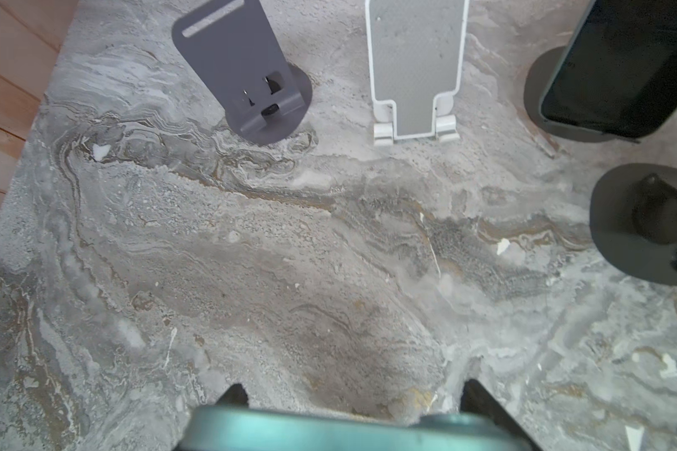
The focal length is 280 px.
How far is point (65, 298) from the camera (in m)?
0.253
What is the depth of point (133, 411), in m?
0.221
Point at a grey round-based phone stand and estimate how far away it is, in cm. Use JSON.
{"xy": [540, 74], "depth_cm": 23.5}
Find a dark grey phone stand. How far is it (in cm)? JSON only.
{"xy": [223, 37], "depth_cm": 17.7}
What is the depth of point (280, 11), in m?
0.294
